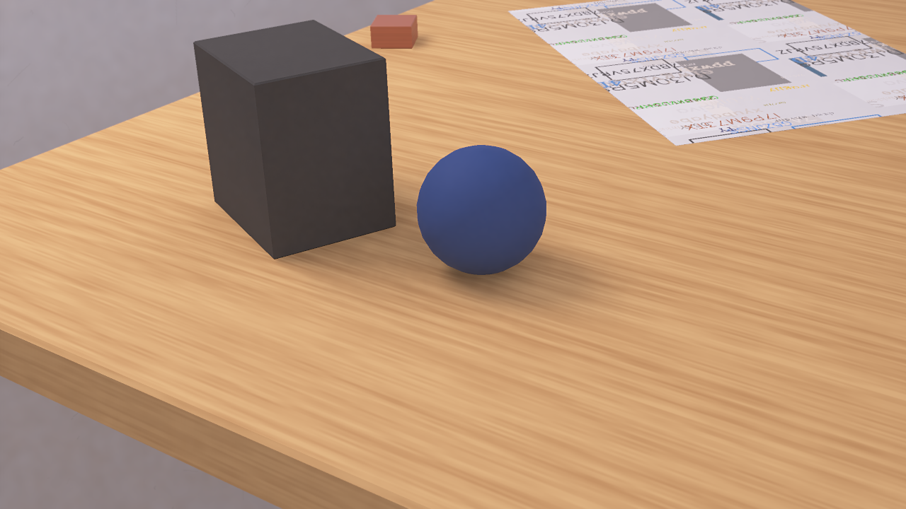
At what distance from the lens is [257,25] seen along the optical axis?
1.153 meters

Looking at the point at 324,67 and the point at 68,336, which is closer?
the point at 68,336

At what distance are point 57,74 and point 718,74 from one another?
0.537m

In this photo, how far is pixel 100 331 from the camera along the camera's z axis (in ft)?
1.633

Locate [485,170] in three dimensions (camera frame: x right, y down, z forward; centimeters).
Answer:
(1.3, -3.5, 50.1)

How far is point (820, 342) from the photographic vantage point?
47.1 centimetres

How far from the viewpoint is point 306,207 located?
0.549 m

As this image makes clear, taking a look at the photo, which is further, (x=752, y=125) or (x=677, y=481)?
(x=752, y=125)

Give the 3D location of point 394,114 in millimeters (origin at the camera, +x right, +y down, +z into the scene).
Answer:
(-35, -84, 720)

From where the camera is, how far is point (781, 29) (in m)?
0.850

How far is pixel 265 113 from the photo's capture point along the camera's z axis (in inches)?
20.49

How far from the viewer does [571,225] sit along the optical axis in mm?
574

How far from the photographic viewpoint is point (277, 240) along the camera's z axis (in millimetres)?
548

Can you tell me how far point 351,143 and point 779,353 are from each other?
0.695 ft

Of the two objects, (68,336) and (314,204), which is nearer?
(68,336)

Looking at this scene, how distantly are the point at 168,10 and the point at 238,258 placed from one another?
1.870 feet

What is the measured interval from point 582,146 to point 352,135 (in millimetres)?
166

